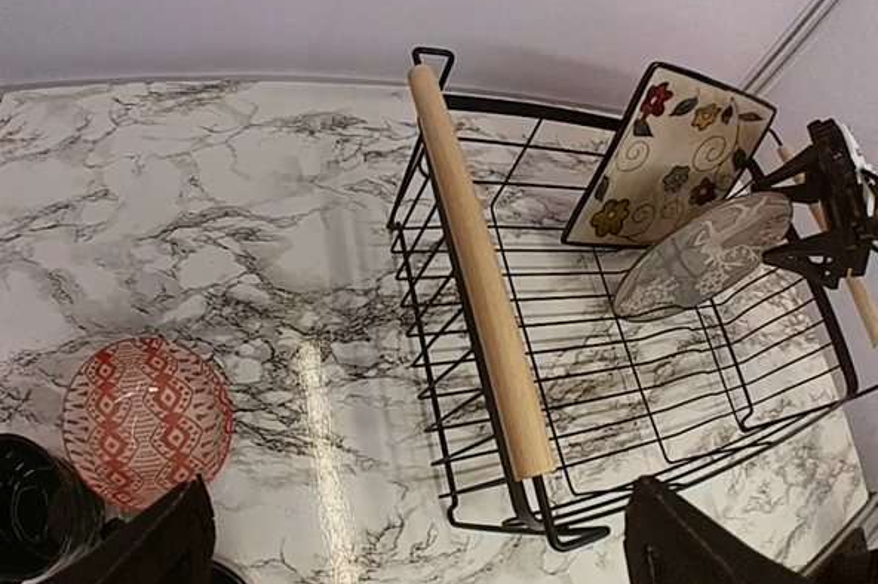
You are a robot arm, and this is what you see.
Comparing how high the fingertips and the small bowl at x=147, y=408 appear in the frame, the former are lower.
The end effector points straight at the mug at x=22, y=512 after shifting 27.8 centimeters to the left and 18.3 centimeters down.
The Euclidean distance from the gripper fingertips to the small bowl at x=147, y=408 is 30.8 centimeters.
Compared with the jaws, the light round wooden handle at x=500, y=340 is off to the right.
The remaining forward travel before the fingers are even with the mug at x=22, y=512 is 8.6 centimeters.
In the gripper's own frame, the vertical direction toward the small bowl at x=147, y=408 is down.
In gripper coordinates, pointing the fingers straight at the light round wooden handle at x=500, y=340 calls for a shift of 3.8 centimeters to the right and 3.8 centimeters down.
